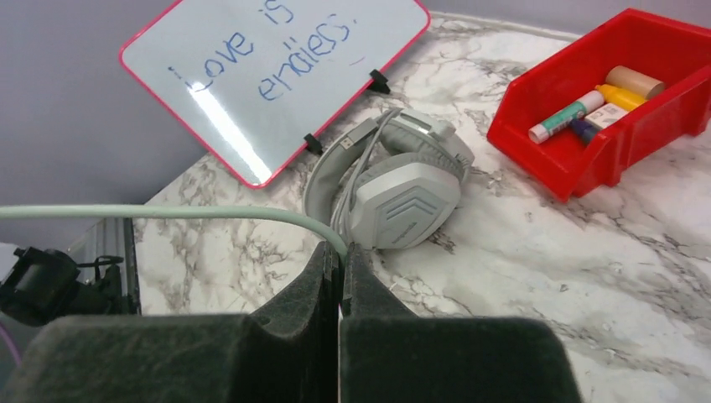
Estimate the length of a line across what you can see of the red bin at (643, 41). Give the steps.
Physical size: about 13.2 cm
Edge pixels: (573, 43), (644, 157)
Size in pixels = sqrt((644 - 573)^2 + (157 - 43)^2) = 134 px
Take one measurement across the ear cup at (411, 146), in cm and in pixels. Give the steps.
Physical size: about 9.1 cm
Edge pixels: (381, 135), (460, 165)
Size in pixels = sqrt((460 - 381)^2 + (165 - 135)^2) = 85 px
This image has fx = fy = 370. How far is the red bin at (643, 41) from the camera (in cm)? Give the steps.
Depth = focal length * physical size / size in pixels = 370 * 13.2 / 134 = 36.4 cm
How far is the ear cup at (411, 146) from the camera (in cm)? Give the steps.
Depth = focal length * physical size / size in pixels = 370 * 9.1 / 85 = 39.6 cm
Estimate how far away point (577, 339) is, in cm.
28.4
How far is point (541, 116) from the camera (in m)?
0.407
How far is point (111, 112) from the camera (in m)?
0.690
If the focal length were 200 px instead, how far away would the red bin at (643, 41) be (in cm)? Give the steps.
Depth = focal length * physical size / size in pixels = 200 * 13.2 / 134 = 19.7 cm
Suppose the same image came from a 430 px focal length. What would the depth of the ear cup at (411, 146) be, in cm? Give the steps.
Depth = focal length * physical size / size in pixels = 430 * 9.1 / 85 = 46.0 cm
